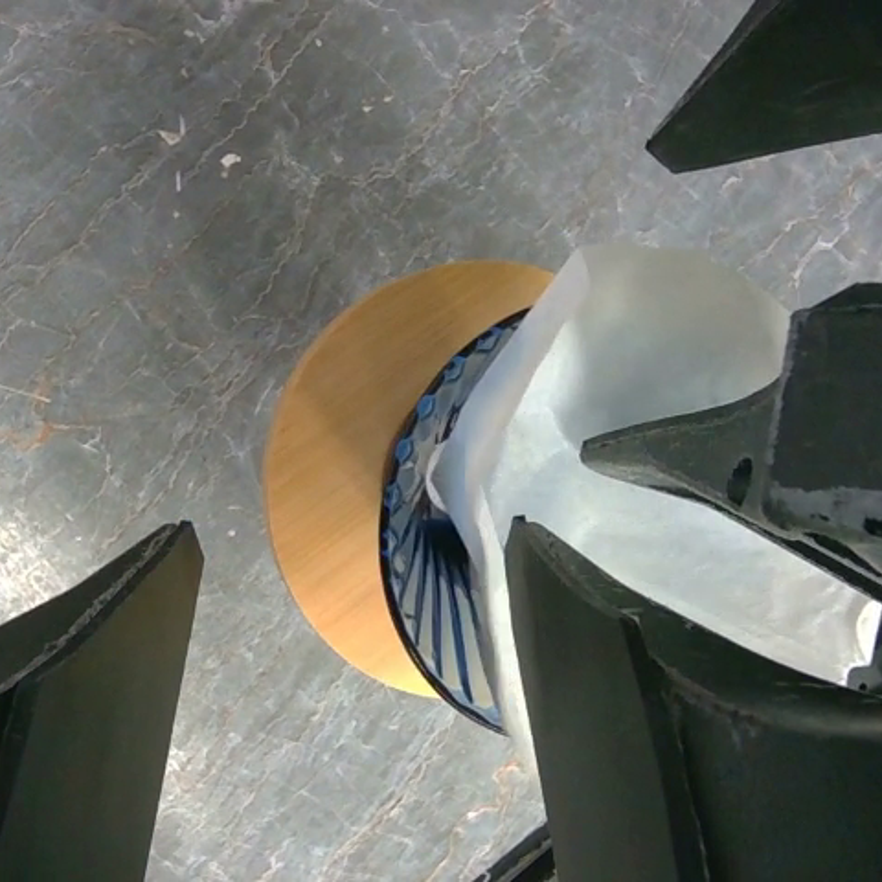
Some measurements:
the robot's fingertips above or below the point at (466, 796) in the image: above
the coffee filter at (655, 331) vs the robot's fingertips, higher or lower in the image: higher
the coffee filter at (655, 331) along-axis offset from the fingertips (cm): 3.8
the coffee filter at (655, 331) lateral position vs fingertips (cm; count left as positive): -6.1
